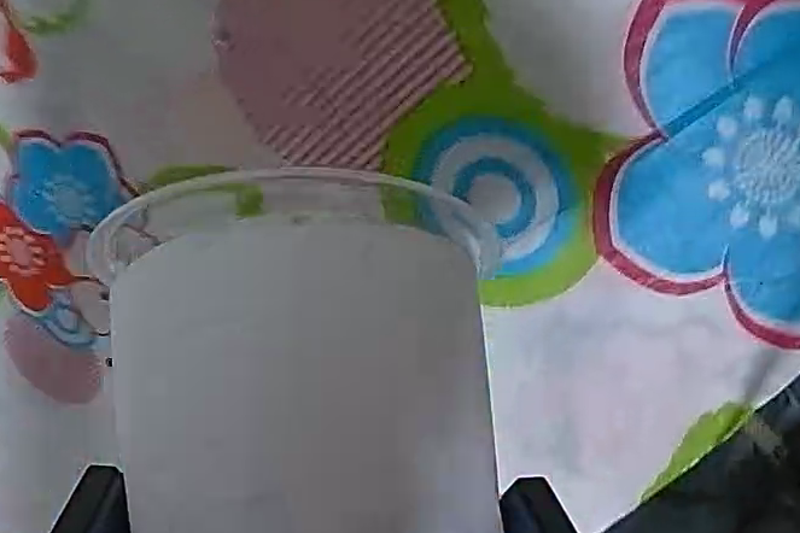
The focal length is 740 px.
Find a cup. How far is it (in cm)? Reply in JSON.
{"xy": [304, 438], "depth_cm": 9.7}
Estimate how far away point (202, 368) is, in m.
0.101
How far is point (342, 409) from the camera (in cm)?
9.8
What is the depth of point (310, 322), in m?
0.101
